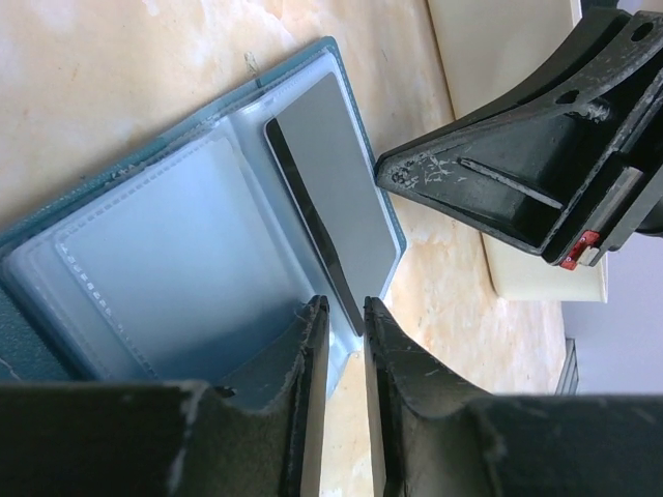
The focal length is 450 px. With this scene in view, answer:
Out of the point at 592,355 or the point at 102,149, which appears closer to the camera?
the point at 102,149

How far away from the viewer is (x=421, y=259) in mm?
247

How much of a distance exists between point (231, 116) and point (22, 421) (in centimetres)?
10.5

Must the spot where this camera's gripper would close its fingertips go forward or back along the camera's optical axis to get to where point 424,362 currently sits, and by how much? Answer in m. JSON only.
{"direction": "back", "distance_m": 0.060}

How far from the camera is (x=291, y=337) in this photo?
106 mm

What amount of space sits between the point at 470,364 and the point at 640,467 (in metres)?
0.291

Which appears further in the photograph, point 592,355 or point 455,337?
point 592,355

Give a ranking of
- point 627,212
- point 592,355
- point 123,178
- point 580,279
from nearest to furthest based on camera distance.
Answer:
point 123,178 < point 627,212 < point 580,279 < point 592,355

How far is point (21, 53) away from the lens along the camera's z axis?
0.090m

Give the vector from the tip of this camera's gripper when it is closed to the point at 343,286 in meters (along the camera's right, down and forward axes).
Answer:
(0.000, -0.006, 0.013)

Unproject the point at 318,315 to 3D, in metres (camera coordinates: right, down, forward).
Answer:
(-0.004, 0.019, 0.125)

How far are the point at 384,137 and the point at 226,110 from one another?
0.108 m

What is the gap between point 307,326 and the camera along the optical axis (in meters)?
0.113

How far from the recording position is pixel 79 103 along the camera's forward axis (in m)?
0.099

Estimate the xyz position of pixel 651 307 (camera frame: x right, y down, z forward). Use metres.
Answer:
(0.507, 0.093, 0.688)

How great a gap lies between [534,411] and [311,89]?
5.56 inches

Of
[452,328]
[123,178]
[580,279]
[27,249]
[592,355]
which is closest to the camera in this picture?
[27,249]

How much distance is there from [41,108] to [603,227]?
197mm

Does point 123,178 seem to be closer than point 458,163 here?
Yes

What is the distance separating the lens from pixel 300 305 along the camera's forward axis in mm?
144

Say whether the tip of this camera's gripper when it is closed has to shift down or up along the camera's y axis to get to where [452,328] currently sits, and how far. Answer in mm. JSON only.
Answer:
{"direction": "down", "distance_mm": 31}

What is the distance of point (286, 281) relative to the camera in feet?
0.456

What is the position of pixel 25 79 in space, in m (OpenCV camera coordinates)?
(-0.061, -0.034, 0.091)

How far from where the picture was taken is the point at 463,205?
19.9 centimetres

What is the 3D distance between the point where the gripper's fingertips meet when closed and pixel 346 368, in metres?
0.040

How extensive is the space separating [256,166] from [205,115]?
0.064 ft

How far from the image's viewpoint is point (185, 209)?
110mm
